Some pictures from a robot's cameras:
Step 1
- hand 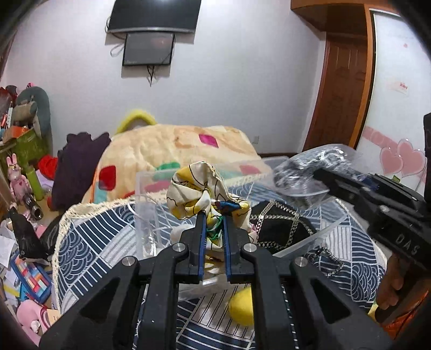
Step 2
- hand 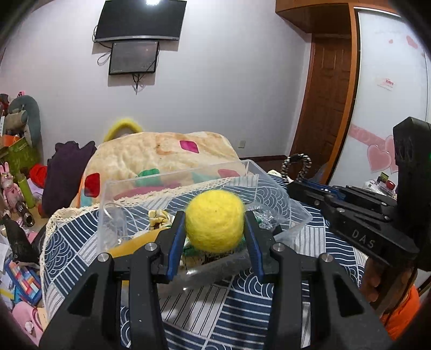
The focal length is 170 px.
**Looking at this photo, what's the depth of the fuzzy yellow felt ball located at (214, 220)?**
~11.0 cm

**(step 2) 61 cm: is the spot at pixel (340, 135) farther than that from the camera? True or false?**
True

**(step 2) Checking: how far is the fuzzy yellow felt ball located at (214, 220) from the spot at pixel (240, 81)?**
~174.5 cm

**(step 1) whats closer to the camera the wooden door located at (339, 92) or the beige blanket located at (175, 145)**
The beige blanket

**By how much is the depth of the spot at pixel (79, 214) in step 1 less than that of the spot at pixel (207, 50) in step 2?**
99.9 cm

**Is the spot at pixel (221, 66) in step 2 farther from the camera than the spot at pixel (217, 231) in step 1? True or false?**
True

